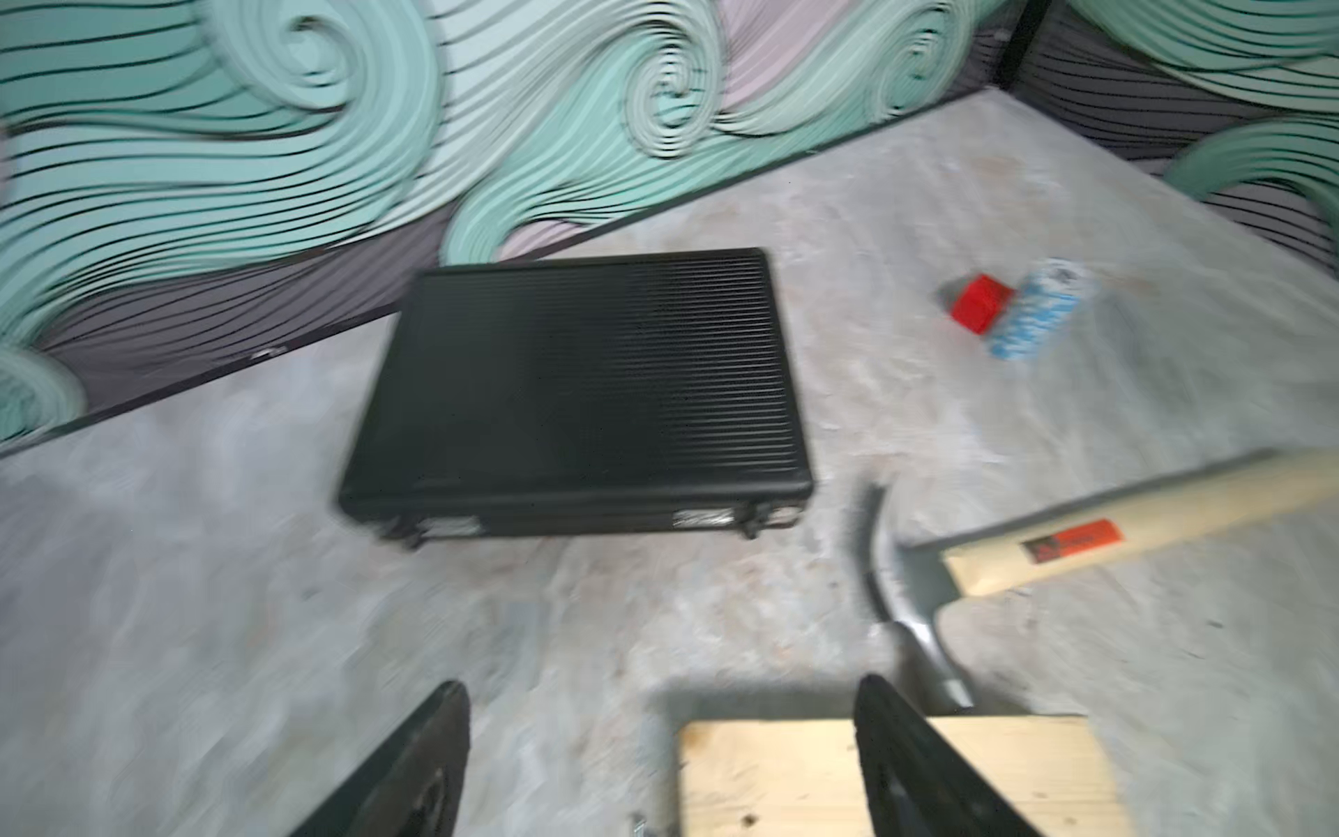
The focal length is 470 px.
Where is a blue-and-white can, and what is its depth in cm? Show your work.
Pixel: (1057, 286)
Opposite edges: (1016, 290), (1057, 328)
Span in the image = √((1057 - 1016)² + (328 - 290)²) = 56 px
True span ≈ 4.1 cm
Distance = focal length · true span / span in the image = 470 · 4.1 / 56 = 34.4 cm
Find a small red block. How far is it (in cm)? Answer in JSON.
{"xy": [983, 300], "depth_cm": 39.4}
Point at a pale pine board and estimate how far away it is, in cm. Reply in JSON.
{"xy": [774, 771], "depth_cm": 22.8}
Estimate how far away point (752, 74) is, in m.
0.52
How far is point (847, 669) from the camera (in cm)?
28.4
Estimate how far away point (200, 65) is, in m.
0.33
